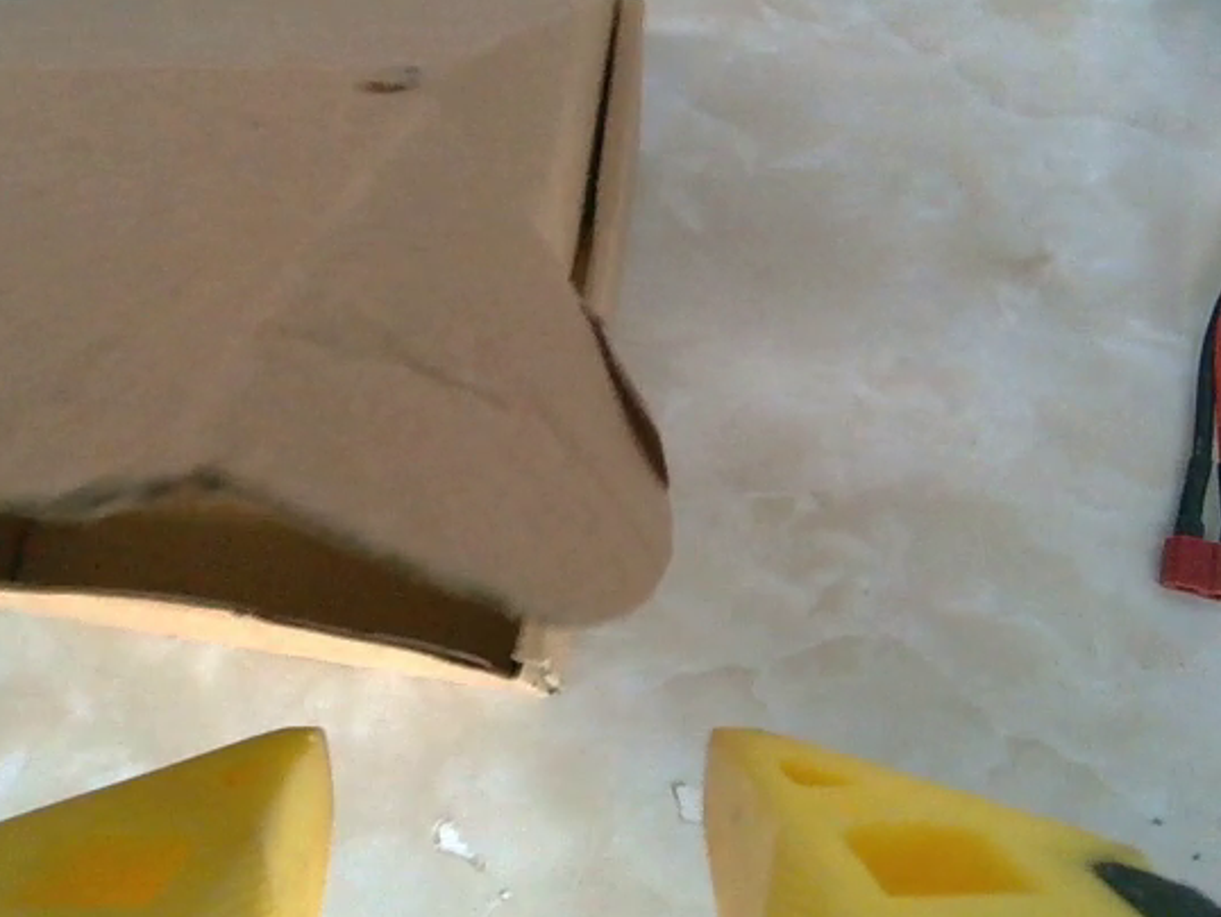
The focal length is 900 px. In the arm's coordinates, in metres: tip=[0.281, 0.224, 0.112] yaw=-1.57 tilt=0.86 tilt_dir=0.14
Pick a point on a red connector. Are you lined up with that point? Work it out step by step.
Red connector: at (1201, 566)
Where the gripper would land, going straight down: (590, 794)
Error right in the picture ≈ 0.130 m
Error up in the picture ≈ 0.043 m
Picture right, in the arm's axes = (cos(yaw), sin(yaw)) = (cos(-1.57), sin(-1.57)) = (0.001, -1.000)
Picture up, in the arm's axes = (-sin(yaw), cos(yaw)) = (1.000, 0.001)
Move = error right · picture right + error up · picture up = 0.130 · (0.001, -1.000) + 0.043 · (1.000, 0.001) = (0.043, -0.130) m
New position = tip + move = (0.281, 0.224) + (0.043, -0.130) = (0.324, 0.094) m
Distance to move = √(0.043² + (-0.130)²) = 0.137 m
Lined up (within 0.02 m)? 0.137 ≥ 0.02, so no
